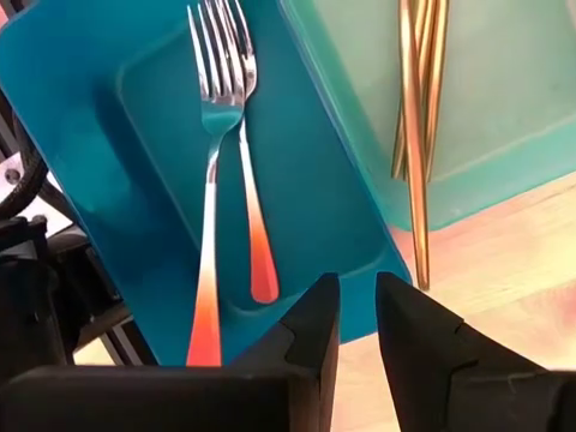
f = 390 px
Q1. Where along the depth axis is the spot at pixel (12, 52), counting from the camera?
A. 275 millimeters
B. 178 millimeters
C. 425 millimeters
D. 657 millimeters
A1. B

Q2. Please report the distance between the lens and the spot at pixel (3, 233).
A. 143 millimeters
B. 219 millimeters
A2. A

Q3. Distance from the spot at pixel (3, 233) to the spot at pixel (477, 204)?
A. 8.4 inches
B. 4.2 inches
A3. A

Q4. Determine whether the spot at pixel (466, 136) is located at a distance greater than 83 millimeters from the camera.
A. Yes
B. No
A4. A

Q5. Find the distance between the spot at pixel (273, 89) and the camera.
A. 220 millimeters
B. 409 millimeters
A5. A

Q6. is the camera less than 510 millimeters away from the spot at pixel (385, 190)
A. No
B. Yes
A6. B

